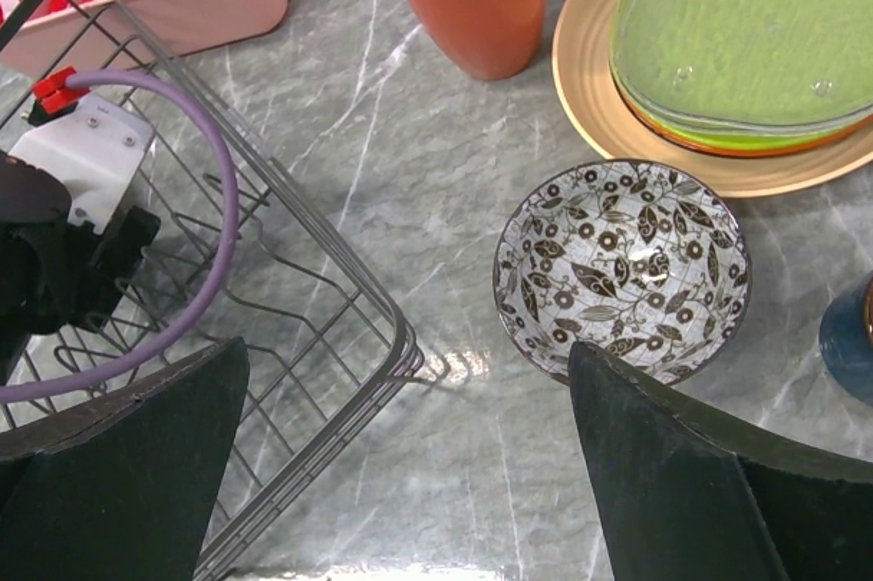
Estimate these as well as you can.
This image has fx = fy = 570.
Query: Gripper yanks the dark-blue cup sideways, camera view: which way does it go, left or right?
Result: left
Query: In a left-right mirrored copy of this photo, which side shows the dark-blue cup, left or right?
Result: left
